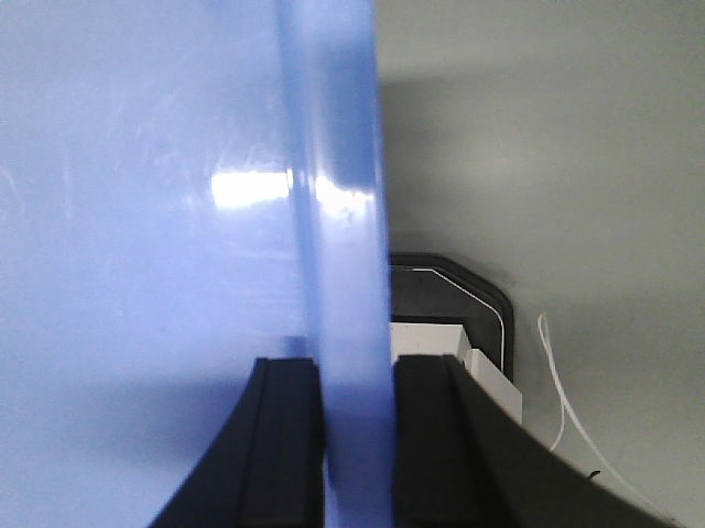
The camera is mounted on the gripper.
> What's the z-distance of the spot at <361, 188> from the camera? A rough figure will do.
0.10 m.
> How far would I have to move to get from the spot at <273, 84> to the spot at <268, 465> in a straight line? A rough figure will do.
0.08 m.
> 0.2 m — is the spot at <98, 438> closer than that to the camera? Write 1 for yes and 0 for no.
1
> The spot at <628, 425> — depth? A rough figure will do.
0.98 m.
